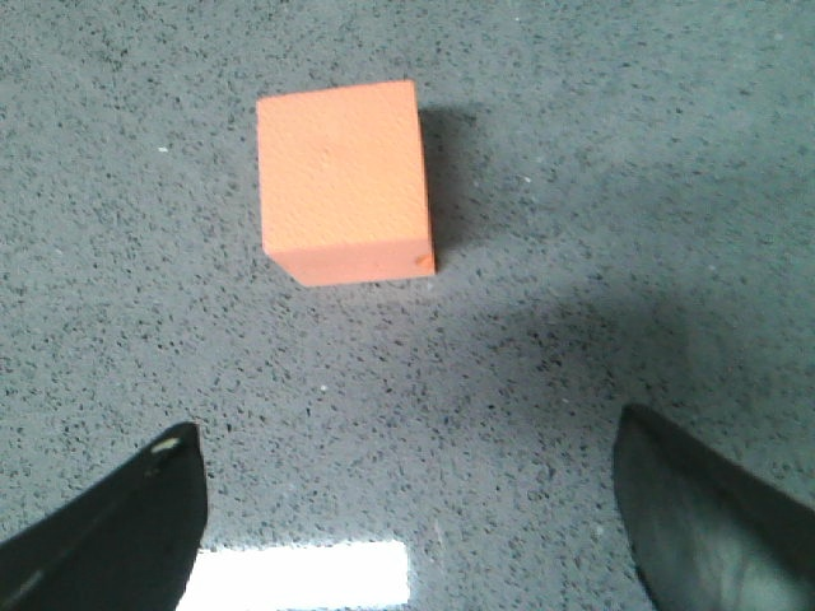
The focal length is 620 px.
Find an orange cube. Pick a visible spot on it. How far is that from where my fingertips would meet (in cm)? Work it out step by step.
Where the fingertips would meet: pixel (416, 461), depth ≈ 11.7 cm
Orange cube: pixel (344, 190), depth ≈ 22.5 cm
Ahead = object depth − fingertip depth = 22.5 − 11.7 = 10.8 cm
Right of the fingertips ≈ -2.5 cm
Down from the fingertips ≈ -6.9 cm
Total distance = √(ahead² + right² + down²) = √(10.8² + (-2.5)² + (-6.9)²) = 13.1 cm
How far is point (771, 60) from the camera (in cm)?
29.3
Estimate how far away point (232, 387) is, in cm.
27.7
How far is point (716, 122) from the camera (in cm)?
28.8
